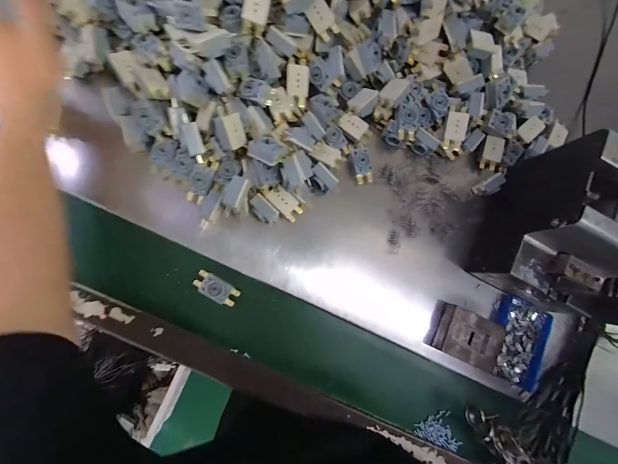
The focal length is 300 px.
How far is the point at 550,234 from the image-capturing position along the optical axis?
0.338 meters

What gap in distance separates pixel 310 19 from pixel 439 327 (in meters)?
0.437

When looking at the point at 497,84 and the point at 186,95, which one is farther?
the point at 497,84

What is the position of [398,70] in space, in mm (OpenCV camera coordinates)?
(130, -233, 428)

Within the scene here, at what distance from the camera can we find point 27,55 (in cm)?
29.2

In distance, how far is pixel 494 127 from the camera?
0.429m

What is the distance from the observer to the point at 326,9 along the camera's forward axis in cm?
37.0

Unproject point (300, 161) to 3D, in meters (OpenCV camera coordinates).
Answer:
(-0.010, -0.092, 0.384)

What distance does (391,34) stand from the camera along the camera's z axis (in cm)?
38.1

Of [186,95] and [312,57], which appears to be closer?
[186,95]

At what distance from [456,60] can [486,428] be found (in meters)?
0.487

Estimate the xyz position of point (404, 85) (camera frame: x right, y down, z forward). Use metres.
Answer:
(0.131, -0.200, 0.407)

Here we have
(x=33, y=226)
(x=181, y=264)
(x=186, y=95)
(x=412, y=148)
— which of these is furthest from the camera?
(x=412, y=148)

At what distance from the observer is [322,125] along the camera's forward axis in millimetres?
412

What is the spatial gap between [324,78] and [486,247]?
1.049ft

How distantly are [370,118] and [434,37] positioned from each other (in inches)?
4.84

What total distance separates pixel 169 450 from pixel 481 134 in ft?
4.119

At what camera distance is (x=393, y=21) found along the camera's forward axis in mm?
381

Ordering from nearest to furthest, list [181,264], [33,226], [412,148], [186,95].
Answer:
[33,226] → [186,95] → [181,264] → [412,148]

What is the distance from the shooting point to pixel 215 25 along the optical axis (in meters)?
0.363

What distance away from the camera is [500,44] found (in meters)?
0.424

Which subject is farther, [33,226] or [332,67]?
[332,67]

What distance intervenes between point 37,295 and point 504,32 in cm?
64.2
